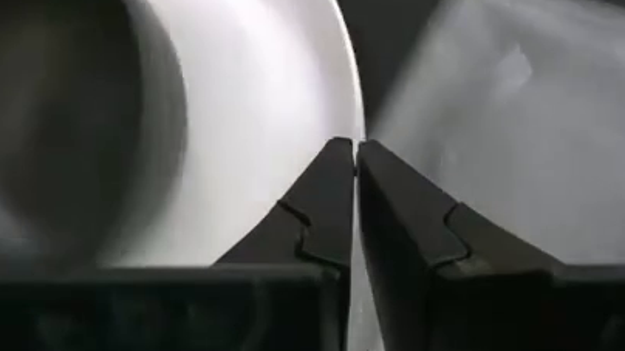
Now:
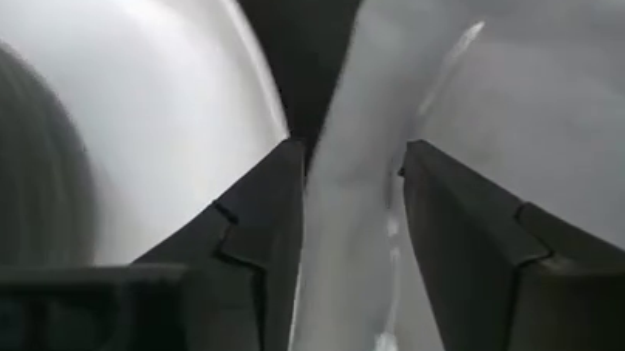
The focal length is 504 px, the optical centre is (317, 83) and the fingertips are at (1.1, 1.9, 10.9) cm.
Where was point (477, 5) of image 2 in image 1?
[525, 51]
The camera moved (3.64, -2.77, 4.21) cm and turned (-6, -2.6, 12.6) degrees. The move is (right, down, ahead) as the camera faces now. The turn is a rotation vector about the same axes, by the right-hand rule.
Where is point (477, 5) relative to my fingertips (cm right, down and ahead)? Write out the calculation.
In image 1: (525, 51)
Lens distortion: small
With the camera's turn undone = (525, 51) rotated by (6, 2.6, -12.6) degrees = (538, -52)
Shift in x = 538 - 477 = 61 px
Pixels from centre = 538 - 317 = 221 px
Depth = (focal length * move right - pixels from centre * move ahead) / shift = (504 * 3.64 - 221 * 4.21) / 61 = (1834.56 - 930.41) / 61 = 904.15 / 61 = 14.8 cm
Right of the camera = (x - centre x) * depth / focal length = (477 - 317) * 14.8 / 504 = 4.7 cm
Down from the camera = (y - centre y) * depth / focal length = (5 - 83) * 14.8 / 504 = -2.3 cm
From the fingertips = (right, down, depth) - fingertips = (4.7, -2.3, 14.8) - (1.1, 1.9, 10.9) = (3.6, -4.2, 3.9) cm
Between the fingers? no
